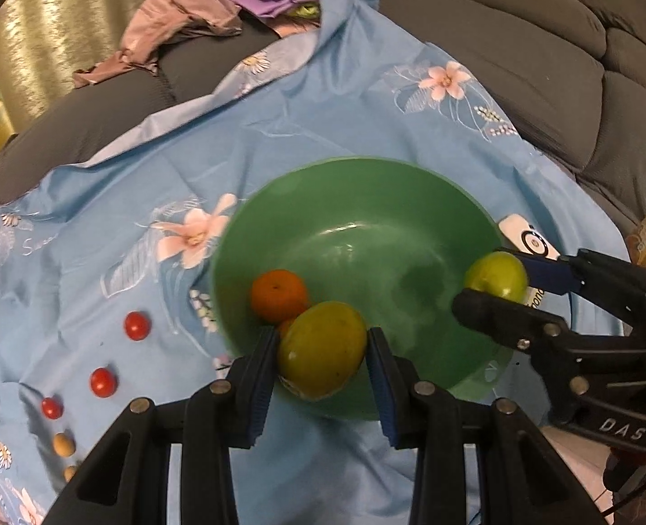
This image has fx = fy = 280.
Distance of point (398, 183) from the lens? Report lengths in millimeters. Close to 236mm.
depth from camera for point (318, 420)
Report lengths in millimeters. Looks like 155mm.
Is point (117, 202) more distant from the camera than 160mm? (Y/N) Y
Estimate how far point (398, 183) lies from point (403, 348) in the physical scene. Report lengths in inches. I'd say 5.6in.
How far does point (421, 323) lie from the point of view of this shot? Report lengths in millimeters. Close to 217mm.
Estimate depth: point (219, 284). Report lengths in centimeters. About 17.4cm.
